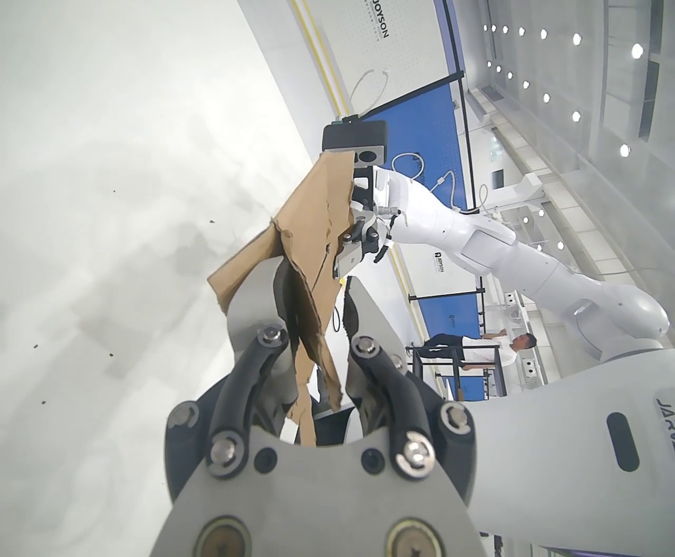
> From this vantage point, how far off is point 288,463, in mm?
approximately 57mm
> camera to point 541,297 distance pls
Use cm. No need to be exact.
approximately 48cm
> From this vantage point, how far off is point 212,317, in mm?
approximately 306mm
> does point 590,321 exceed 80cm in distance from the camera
no
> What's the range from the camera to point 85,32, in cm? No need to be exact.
approximately 20cm
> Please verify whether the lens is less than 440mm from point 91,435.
yes
